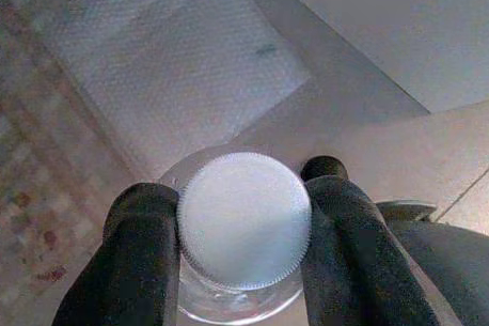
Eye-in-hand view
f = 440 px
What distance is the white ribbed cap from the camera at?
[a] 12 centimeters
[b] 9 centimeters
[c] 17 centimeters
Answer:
[b] 9 centimeters
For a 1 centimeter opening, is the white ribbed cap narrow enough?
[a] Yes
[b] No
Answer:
[b] No
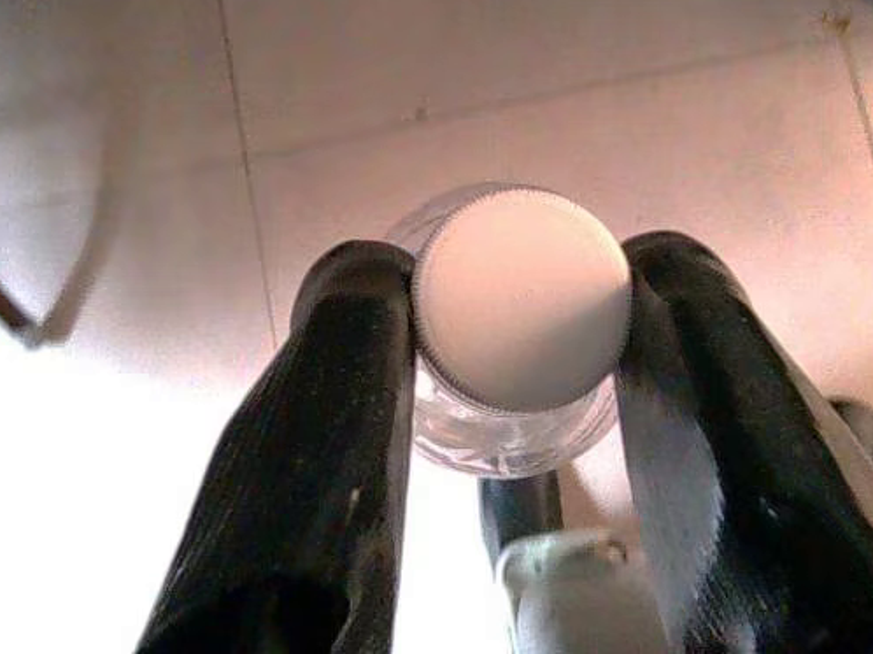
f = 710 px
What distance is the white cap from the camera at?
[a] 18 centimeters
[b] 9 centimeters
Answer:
[b] 9 centimeters
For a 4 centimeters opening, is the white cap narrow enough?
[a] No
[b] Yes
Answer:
[b] Yes
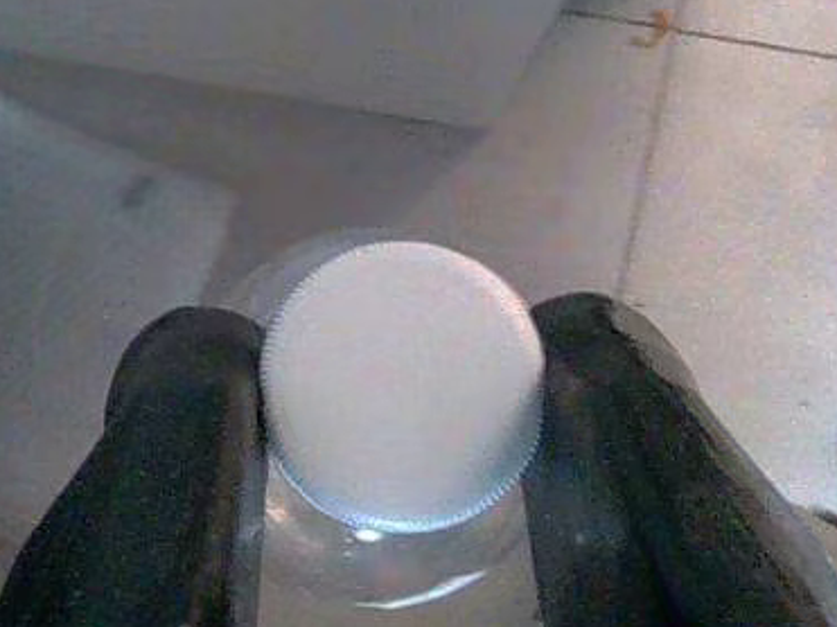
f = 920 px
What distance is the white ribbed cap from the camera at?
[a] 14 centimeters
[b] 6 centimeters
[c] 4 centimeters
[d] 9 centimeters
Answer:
[d] 9 centimeters
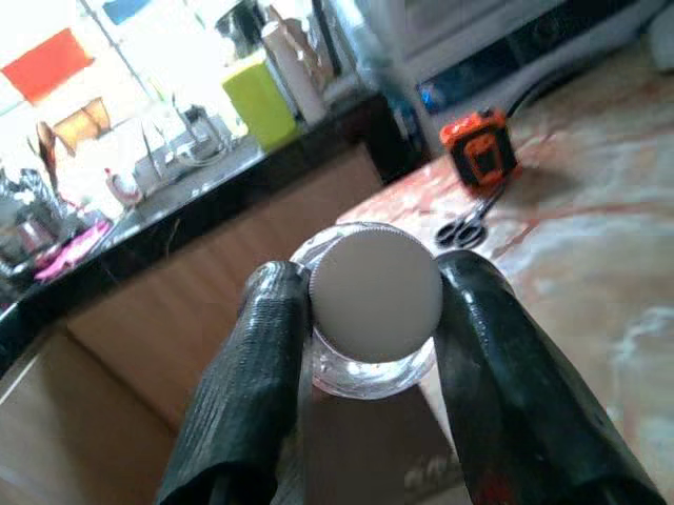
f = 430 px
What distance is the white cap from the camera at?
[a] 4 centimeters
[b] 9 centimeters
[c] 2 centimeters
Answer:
[b] 9 centimeters
